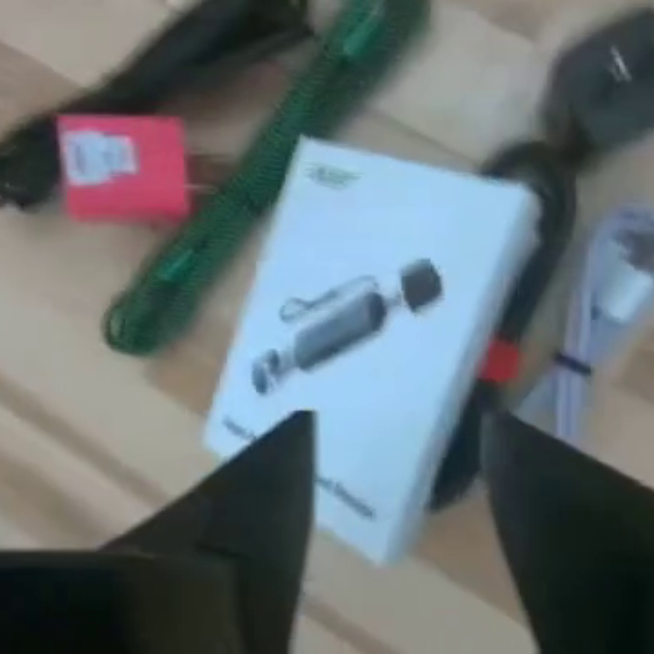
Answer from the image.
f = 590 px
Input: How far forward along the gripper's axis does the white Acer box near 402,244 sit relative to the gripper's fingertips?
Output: 7.7 centimetres
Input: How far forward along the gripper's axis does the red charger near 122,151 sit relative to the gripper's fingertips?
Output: 10.4 centimetres
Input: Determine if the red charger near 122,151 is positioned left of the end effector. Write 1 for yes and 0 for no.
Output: 1
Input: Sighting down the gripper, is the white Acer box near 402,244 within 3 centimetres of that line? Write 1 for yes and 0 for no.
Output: 1
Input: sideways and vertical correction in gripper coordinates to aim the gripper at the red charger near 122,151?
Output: left by 8.3 centimetres, up by 4.3 centimetres
